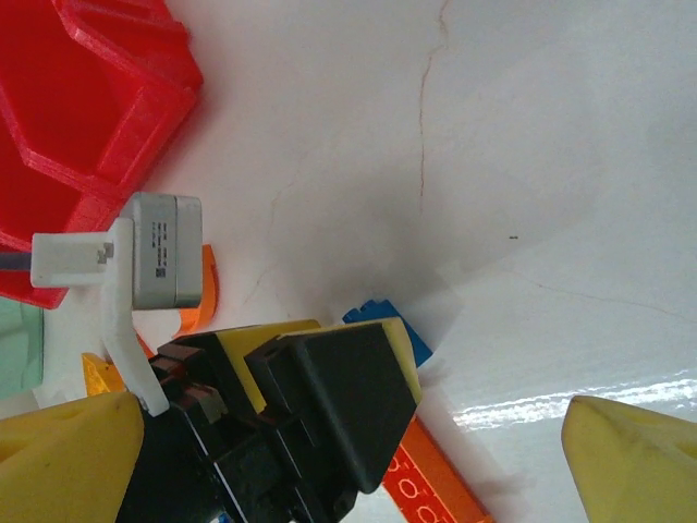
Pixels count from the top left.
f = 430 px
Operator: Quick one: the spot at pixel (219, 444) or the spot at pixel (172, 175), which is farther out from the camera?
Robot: spot at pixel (172, 175)
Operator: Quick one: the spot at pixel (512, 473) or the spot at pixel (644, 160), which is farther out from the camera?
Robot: spot at pixel (512, 473)
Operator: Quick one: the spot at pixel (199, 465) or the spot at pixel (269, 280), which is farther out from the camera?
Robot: spot at pixel (269, 280)
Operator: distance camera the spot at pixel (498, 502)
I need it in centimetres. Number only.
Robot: 21.9
